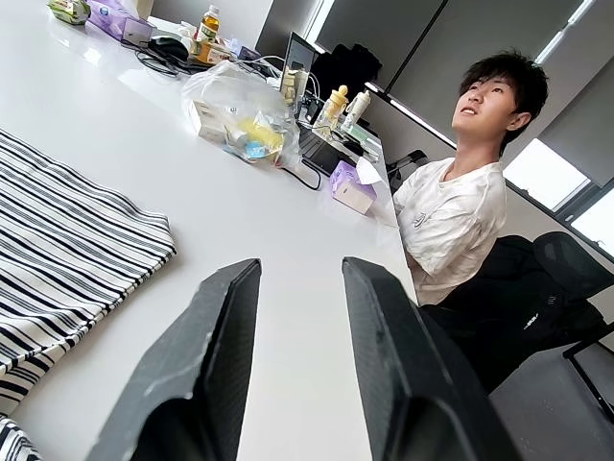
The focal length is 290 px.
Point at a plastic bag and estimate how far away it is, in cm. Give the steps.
Pixel: (252, 110)
Edges: (225, 144), (269, 86)
Apparent size = sqrt((269 - 225)^2 + (144 - 86)^2) = 73 px
Actual size: about 15.2 cm
Depth = focal length * actual size / apparent size = 290 * 15.2 / 73 = 60.4 cm
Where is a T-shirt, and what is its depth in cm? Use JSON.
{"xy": [451, 220], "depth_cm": 76.9}
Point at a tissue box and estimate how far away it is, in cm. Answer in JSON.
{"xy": [359, 196], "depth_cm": 69.9}
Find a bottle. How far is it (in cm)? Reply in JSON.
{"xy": [209, 24], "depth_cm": 89.9}
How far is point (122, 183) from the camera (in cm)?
35.6
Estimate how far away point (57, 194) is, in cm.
29.4
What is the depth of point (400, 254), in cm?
65.9
